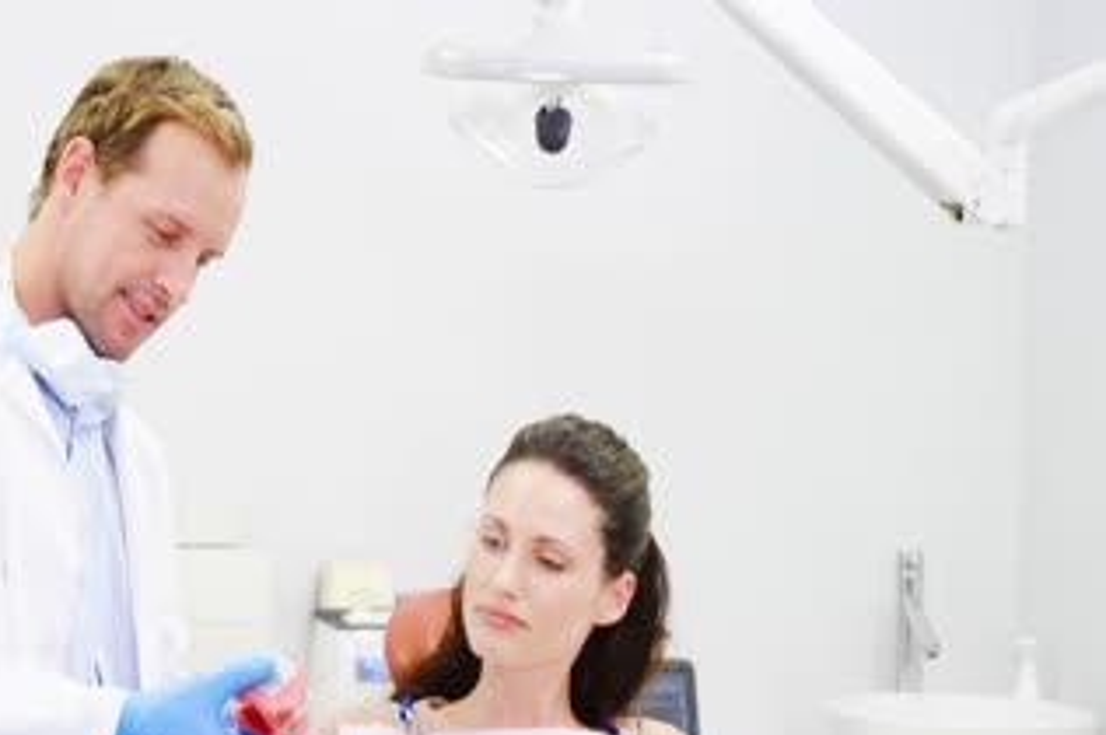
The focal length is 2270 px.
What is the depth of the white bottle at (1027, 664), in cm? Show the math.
Opposite edges: (1027, 636), (1027, 700)
Actual size ≈ 9.7 cm
Apparent size = 700 - 636 = 64 px
Depth = focal length × actual size / apparent size = 2270 × 9.7 / 64 = 344.0 cm
